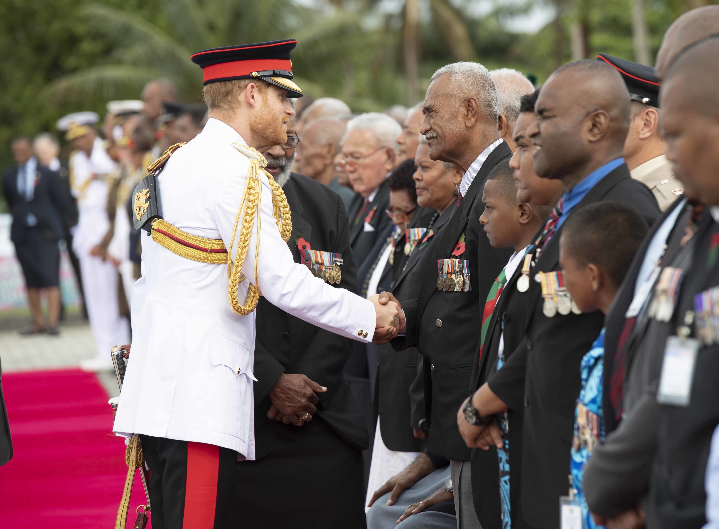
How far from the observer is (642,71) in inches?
248

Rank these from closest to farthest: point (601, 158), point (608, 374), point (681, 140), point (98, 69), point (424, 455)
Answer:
point (681, 140) < point (608, 374) < point (601, 158) < point (424, 455) < point (98, 69)

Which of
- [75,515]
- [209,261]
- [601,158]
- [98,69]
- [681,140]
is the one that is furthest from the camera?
[98,69]

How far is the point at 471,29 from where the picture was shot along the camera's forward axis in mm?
67625

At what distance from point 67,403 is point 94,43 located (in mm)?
39719

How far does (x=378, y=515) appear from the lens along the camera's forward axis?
7.66m

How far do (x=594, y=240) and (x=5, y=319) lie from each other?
77.3ft

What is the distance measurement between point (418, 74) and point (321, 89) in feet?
47.5

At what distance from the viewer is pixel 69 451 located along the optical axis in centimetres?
1282

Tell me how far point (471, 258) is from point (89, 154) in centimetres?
1731

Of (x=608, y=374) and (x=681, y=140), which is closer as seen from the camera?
(x=681, y=140)

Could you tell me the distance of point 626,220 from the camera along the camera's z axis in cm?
454

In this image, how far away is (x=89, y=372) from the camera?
18.7 meters

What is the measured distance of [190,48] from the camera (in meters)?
50.7

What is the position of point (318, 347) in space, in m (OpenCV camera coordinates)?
(-0.18, 0.36, 7.43)

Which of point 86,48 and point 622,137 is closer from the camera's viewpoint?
point 622,137

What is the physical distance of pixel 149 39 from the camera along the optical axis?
5009 centimetres

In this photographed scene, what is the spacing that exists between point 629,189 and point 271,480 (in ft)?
9.20

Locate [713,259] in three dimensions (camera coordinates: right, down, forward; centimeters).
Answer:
(73, -1, 347)

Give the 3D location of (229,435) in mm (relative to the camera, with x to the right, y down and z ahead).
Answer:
(-456, 601, 5941)

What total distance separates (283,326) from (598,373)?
309 centimetres

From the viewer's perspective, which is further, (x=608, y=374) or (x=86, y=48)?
(x=86, y=48)

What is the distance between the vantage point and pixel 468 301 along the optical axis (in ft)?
22.1
